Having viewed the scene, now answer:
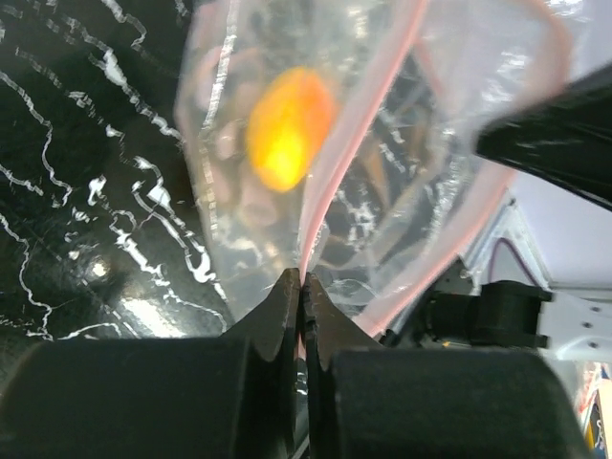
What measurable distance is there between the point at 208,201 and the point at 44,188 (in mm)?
123

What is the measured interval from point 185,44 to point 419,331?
42.3 centimetres

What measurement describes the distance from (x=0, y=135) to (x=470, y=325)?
0.480 m

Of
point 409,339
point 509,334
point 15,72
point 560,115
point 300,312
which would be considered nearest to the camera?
point 300,312

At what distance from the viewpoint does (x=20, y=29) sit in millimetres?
272

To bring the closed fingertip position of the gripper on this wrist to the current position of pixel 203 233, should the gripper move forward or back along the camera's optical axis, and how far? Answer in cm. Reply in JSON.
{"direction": "forward", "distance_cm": 19.0}

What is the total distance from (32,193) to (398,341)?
405mm

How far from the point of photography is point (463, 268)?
1.826ft

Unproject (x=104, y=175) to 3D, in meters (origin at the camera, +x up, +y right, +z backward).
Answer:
(0.046, -0.162, -0.295)

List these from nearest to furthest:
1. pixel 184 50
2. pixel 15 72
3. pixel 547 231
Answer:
pixel 15 72 → pixel 184 50 → pixel 547 231

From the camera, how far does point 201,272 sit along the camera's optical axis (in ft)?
1.098

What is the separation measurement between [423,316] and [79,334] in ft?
1.275

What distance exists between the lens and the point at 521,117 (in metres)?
0.145

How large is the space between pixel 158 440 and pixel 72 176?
0.310 meters

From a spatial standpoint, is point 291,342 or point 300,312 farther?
point 300,312

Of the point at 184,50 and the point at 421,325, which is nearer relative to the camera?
the point at 184,50

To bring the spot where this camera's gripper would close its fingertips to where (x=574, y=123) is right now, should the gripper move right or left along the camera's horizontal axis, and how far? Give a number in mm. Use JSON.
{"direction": "right", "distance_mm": 104}

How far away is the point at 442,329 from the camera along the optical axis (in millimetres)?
471

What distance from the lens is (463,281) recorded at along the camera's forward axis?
21.71 inches

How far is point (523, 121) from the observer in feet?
0.487

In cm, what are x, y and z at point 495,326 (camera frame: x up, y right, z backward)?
(-10.0, 20.2, -39.8)

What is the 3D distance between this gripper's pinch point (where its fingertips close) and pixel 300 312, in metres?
0.045

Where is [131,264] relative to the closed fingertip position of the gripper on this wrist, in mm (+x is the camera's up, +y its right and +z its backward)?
(-6, -141, -152)

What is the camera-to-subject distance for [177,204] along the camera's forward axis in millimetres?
327

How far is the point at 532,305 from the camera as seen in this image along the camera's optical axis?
0.389 metres

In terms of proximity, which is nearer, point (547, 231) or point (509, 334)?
point (509, 334)

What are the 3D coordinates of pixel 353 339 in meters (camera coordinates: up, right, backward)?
(-0.023, 0.010, -0.080)
